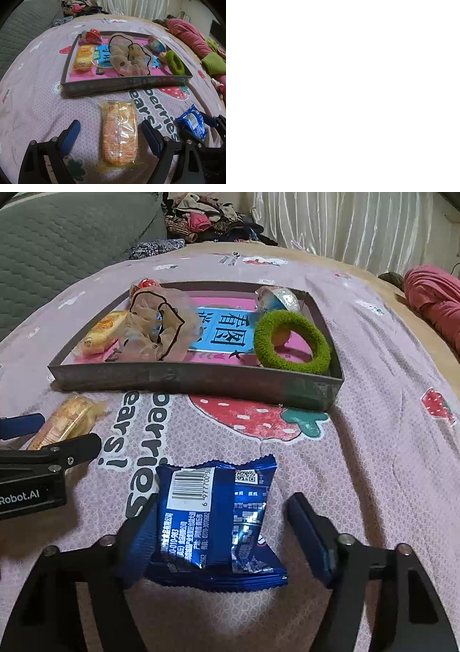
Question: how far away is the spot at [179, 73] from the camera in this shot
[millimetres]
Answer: About 162 mm

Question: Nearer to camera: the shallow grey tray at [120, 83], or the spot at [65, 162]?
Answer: The spot at [65, 162]

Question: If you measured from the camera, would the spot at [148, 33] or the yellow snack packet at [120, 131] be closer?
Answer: The yellow snack packet at [120, 131]

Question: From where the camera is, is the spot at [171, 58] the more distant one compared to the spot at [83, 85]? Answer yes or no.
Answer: Yes

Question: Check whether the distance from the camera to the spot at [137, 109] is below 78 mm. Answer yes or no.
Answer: No

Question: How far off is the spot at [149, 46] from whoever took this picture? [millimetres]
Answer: About 228 mm

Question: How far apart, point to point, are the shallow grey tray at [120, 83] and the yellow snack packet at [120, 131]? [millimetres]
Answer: About 76 mm

